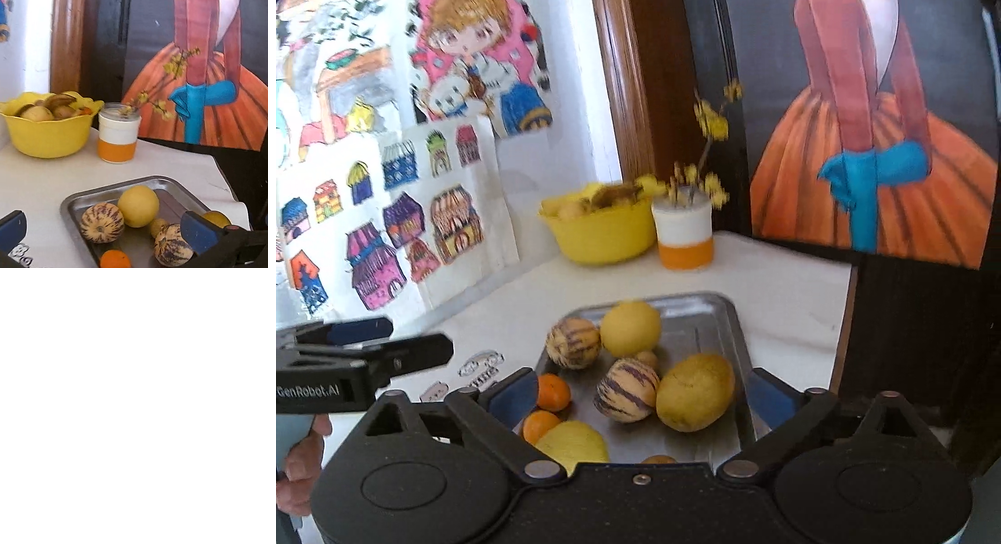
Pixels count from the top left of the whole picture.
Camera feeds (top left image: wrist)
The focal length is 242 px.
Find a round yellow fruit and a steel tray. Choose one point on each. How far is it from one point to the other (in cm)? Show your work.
Round yellow fruit: at (138, 205), depth ~ 29.5 cm
Steel tray: at (183, 192), depth ~ 36.7 cm
Offset in the image plane ~ 8.4 cm
Depth offset = 36.7 - 29.5 = 7.2 cm
Distance = sqrt(offset in the image plane**2 + depth offset**2) = sqrt(8.4**2 + 7.2**2) = 11.1 cm
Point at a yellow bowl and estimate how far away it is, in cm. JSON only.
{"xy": [49, 132], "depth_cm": 40.4}
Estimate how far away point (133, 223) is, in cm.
29.5
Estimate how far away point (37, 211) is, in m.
0.328
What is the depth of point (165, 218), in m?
0.332
